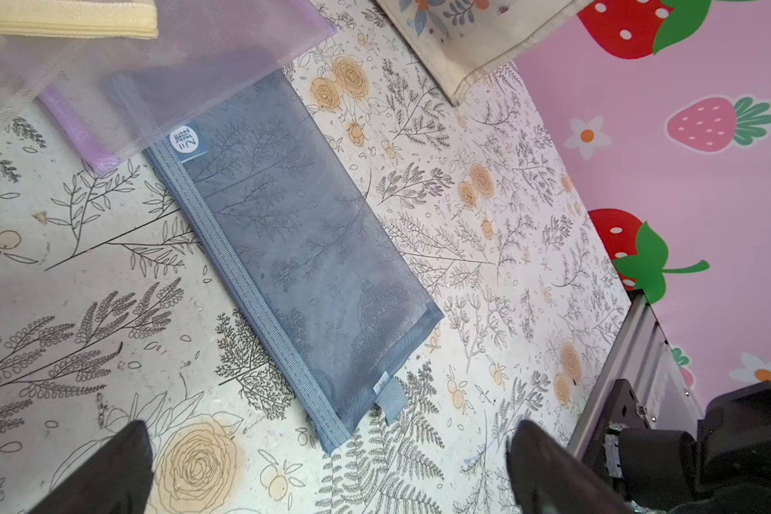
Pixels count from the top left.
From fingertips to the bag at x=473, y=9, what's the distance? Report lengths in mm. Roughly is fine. ~365 millimeters
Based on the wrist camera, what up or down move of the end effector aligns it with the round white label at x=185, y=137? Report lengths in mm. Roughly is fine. up 26 millimeters
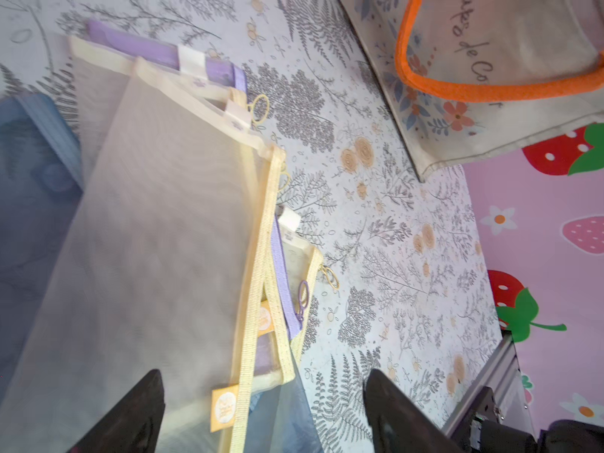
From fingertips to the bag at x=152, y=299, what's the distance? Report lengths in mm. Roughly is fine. ~103 millimeters
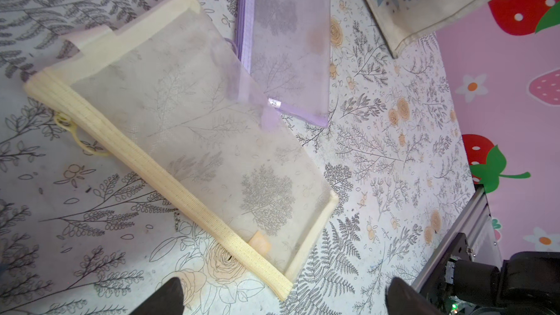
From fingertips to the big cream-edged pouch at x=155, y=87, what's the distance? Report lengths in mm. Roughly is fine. ~160 millimeters
